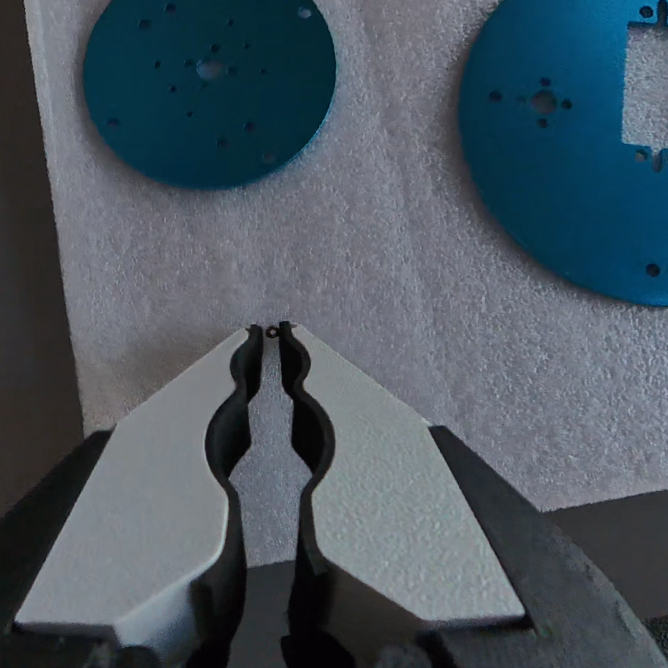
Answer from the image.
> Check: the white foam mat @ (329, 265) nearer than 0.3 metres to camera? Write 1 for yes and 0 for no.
1
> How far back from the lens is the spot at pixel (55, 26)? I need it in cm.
about 16.9 centimetres
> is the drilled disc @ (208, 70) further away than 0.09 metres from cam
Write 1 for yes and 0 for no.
1
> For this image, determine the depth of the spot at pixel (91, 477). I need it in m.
about 0.080 metres
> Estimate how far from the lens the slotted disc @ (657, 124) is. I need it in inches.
about 7.1 inches
